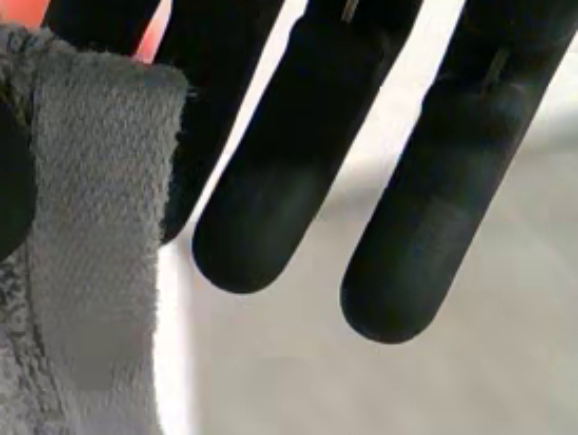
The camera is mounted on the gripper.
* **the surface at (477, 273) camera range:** 80.5 cm
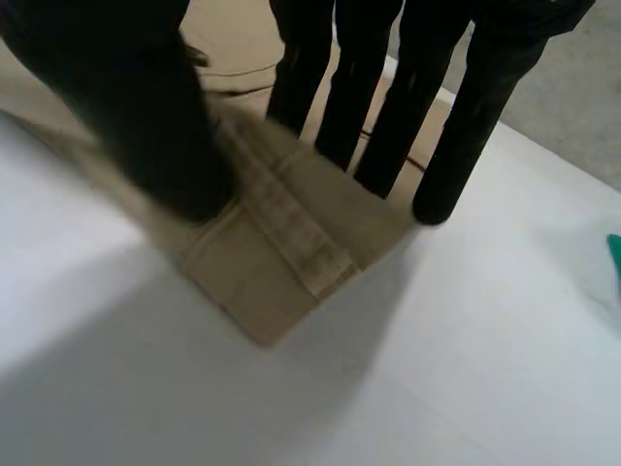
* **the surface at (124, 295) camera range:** 11.5 cm
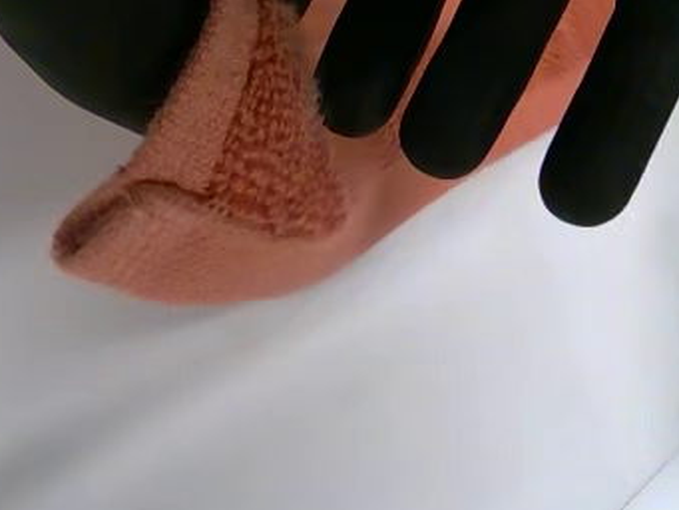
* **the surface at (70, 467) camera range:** 17.8 cm
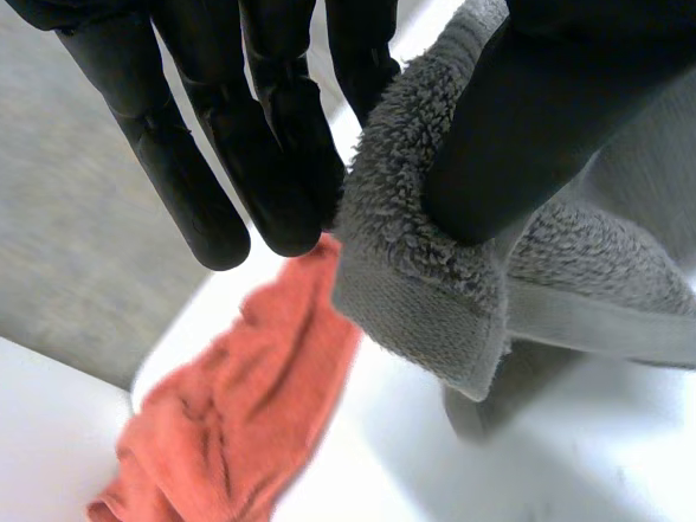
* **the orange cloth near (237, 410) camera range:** 39.2 cm
